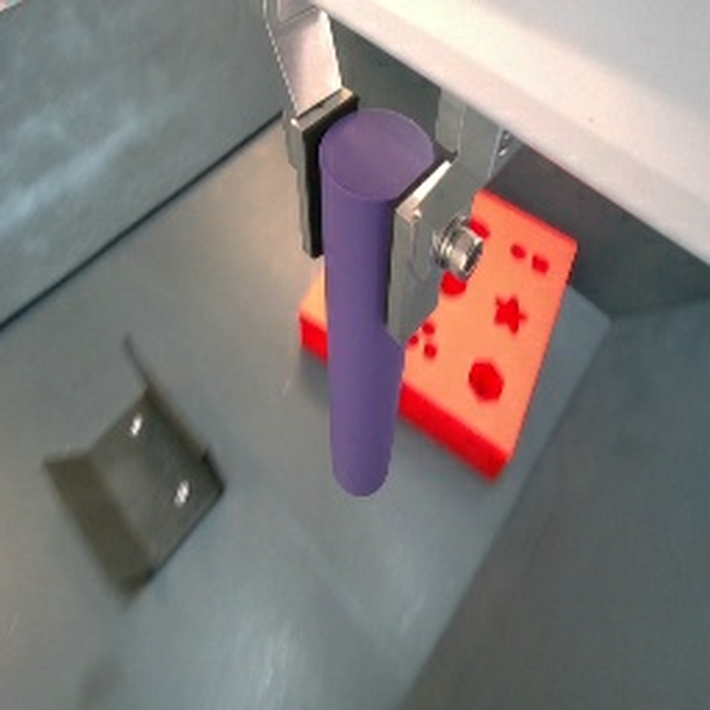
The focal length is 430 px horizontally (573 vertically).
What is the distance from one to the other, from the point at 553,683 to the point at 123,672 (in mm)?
327

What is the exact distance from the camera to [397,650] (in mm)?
362

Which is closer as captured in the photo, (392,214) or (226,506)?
(392,214)

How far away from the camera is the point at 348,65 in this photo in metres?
0.613

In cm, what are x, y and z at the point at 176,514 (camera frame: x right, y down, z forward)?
(-15.7, 11.0, 39.6)

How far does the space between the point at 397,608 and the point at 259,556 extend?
12.8 centimetres

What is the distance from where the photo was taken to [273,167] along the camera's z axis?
23.60 inches

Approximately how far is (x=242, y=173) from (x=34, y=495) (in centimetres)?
37.5

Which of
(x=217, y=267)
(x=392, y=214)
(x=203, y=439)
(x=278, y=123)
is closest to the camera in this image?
(x=392, y=214)

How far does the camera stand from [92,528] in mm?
364

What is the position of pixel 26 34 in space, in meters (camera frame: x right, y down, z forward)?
(-0.358, -0.268, 0.480)

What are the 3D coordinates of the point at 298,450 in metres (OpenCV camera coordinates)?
(-0.049, 0.072, 0.432)

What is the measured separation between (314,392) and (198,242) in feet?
0.716

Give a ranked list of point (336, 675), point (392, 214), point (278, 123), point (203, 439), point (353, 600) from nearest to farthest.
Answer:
point (392, 214) < point (336, 675) < point (353, 600) < point (203, 439) < point (278, 123)

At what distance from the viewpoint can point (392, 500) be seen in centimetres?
41.5

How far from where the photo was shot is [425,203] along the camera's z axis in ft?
0.347

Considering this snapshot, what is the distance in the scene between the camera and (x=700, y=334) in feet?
1.352

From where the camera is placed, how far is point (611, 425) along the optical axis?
1.316 ft

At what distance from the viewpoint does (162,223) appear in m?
0.551

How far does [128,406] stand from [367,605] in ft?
0.926

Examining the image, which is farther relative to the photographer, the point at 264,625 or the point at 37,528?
the point at 37,528

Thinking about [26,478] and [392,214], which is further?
[26,478]

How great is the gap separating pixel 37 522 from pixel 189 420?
14.9cm
